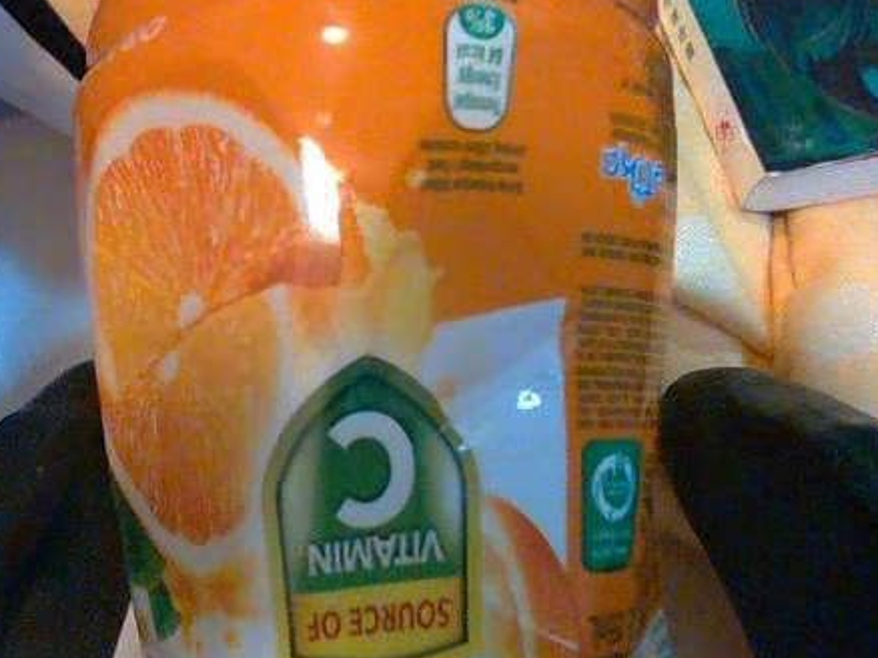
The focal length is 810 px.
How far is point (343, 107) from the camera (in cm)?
6.4
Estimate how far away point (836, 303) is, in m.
0.10
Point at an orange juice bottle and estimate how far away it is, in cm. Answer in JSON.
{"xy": [379, 299], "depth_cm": 6.3}
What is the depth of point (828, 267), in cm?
10.1
